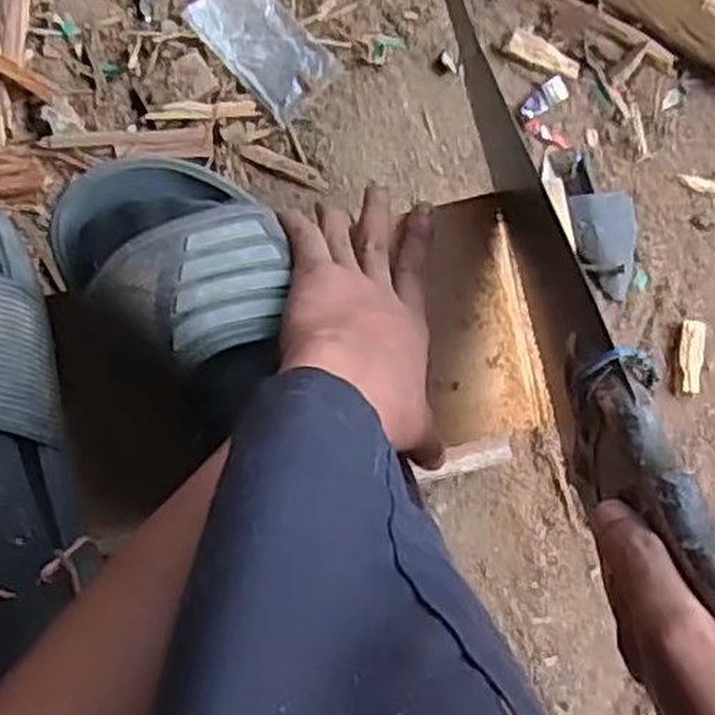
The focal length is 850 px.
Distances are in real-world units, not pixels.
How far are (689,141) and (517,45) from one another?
0.131 metres

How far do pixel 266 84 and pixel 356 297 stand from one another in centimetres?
24.9

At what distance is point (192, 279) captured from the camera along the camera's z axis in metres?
0.380

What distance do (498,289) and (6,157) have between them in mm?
336

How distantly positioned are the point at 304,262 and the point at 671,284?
0.927ft

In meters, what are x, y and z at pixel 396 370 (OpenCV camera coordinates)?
(0.016, 0.005, 0.352)

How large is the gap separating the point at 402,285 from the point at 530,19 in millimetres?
261

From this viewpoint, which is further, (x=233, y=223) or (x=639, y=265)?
(x=639, y=265)

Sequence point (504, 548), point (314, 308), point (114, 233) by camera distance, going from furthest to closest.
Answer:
point (504, 548) > point (114, 233) > point (314, 308)

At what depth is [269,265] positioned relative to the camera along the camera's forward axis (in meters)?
0.396

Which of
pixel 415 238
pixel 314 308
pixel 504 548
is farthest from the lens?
pixel 504 548

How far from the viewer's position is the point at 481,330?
0.458m

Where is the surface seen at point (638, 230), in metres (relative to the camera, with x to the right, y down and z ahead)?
(0.184, -0.083, 0.566)

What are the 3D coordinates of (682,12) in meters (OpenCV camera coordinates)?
(0.208, -0.221, 0.557)

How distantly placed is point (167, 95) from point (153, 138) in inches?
1.15

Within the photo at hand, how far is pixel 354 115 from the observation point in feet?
1.879

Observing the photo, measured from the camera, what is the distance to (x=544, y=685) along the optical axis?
1.703 feet

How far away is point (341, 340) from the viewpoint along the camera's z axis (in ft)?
1.098

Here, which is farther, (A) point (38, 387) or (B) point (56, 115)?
(B) point (56, 115)

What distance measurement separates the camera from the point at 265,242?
404 millimetres

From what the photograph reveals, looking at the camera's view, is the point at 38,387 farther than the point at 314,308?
Yes

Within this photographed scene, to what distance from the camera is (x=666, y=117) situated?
1.889 ft

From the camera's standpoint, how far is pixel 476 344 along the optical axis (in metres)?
0.458
